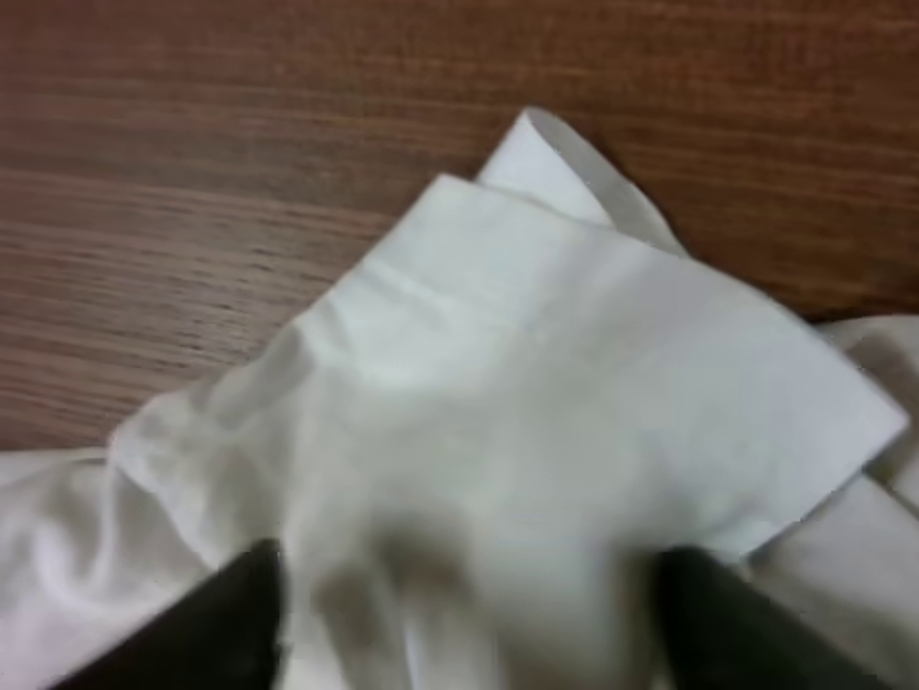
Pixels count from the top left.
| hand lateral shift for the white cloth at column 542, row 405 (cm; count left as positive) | -1.0 |
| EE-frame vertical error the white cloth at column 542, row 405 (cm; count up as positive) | 1.3 |
